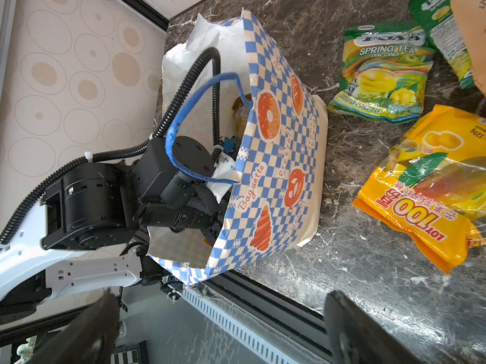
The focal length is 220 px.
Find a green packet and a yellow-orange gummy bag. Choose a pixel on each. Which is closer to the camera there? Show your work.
Green packet: at (387, 51), depth: about 33.4 cm
Yellow-orange gummy bag: at (454, 186), depth: about 26.4 cm
Depths: 26.4 < 33.4
Closer to the camera: yellow-orange gummy bag
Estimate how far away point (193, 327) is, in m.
0.59
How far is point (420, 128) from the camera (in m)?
0.29
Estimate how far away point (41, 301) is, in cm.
35.2
